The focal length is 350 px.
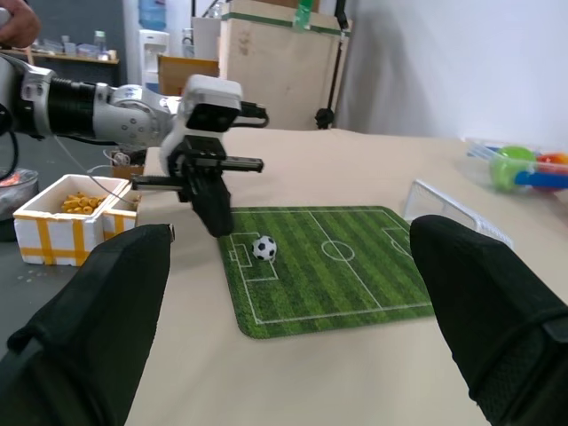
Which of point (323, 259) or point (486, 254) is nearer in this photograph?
point (486, 254)

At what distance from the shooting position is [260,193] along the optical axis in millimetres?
456

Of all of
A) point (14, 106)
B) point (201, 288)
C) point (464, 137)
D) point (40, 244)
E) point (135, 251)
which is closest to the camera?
point (135, 251)

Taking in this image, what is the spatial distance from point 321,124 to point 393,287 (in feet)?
3.200

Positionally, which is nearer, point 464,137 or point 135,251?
point 135,251

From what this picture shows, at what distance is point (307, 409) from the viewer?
195 millimetres

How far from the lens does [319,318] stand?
0.855ft

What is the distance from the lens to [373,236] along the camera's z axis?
38.6 centimetres

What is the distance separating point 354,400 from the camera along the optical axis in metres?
0.202

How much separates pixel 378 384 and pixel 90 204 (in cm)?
153.8

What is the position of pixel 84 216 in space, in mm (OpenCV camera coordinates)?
(-724, 15, 1292)

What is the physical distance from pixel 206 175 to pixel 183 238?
66 mm

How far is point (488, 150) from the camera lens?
1.901ft

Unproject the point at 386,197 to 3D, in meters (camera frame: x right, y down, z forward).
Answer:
(0.152, -0.022, 0.493)

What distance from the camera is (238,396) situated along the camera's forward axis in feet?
0.649

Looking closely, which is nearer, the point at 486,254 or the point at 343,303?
the point at 486,254

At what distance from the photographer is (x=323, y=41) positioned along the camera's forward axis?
111.7 cm

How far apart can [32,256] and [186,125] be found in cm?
133.6

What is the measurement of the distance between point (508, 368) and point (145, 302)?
0.074 m

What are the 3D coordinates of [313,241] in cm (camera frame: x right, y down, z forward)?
(3.6, 3.0, 36.1)

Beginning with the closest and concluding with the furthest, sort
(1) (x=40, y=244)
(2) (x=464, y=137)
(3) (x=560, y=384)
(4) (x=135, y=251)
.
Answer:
(3) (x=560, y=384), (4) (x=135, y=251), (2) (x=464, y=137), (1) (x=40, y=244)

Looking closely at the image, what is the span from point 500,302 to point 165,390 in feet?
0.618

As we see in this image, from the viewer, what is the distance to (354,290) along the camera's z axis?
0.295 meters
